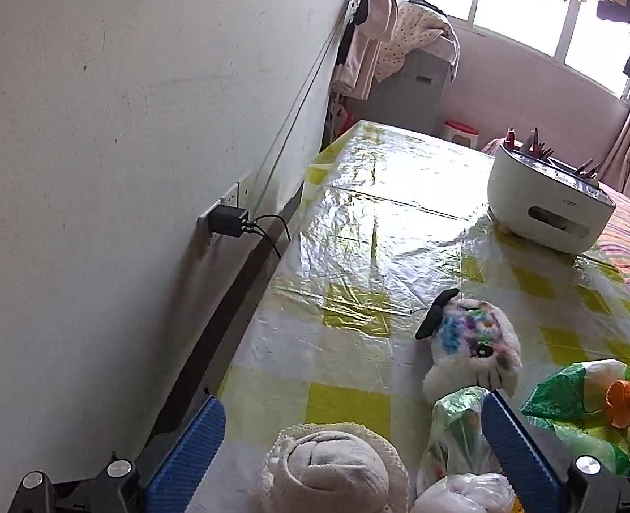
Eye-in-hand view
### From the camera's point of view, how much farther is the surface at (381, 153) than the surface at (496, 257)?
around 0.269 m

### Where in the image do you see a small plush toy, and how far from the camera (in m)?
(472, 348), 0.209 m

